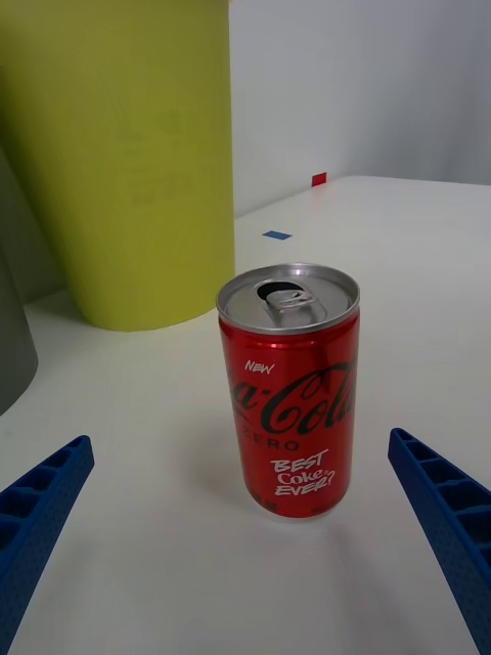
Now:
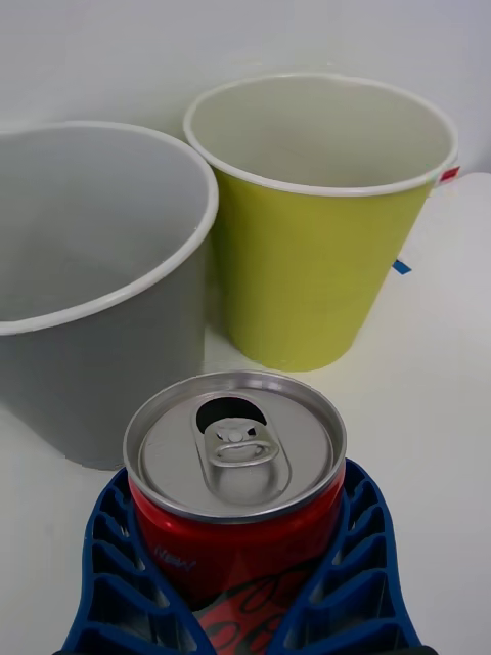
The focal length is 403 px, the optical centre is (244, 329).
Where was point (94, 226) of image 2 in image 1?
out of view
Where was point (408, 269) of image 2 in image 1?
[288, 236]
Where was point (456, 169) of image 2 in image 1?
[323, 174]
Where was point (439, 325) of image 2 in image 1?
[330, 262]
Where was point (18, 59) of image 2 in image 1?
out of view
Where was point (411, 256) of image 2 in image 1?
[293, 228]
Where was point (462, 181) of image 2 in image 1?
[334, 182]
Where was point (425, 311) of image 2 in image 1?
[312, 257]
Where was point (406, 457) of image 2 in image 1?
hidden
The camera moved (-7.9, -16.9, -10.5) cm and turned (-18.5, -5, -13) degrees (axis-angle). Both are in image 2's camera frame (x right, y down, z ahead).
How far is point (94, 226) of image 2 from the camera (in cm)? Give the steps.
Match in image 1: out of view, so can't triangulate
Depth by eye ≈ 35.3 cm
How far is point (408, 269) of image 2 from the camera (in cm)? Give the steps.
Match in image 1: (288, 236)
Lens distortion: small
With the camera's turn undone = (288, 236) rotated by (18.5, 5, 13) degrees = (372, 100)
Parallax in y = 100 - 269 = -169 px
Pixels from centre = 100 - 329 = -229 px
Depth = (focal length * move down - pixels from centre * move ahead) / parallax = (403 * (-16.9) - (-229) * (-10.5)) / (-169) = (-6810.7 - 2404.5) / (-169) = -9215.2 / (-169) = 54.5 cm
